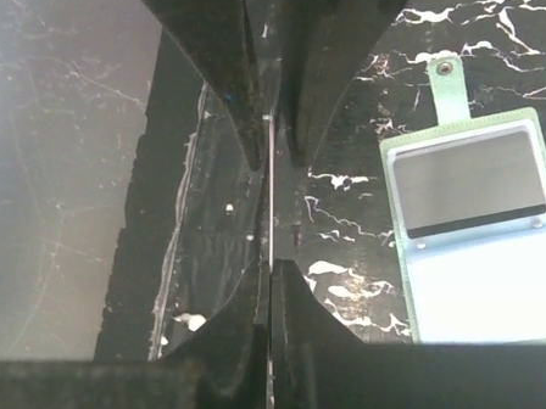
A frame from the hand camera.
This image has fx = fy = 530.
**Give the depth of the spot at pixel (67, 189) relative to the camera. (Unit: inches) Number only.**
18.5

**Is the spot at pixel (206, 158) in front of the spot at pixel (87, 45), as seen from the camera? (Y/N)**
Y

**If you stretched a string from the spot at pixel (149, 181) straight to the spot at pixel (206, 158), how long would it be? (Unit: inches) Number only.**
2.1

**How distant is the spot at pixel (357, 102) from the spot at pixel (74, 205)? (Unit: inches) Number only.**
10.2

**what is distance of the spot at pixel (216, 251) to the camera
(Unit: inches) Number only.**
16.1

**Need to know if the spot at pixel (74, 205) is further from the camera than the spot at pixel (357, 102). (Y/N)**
Y

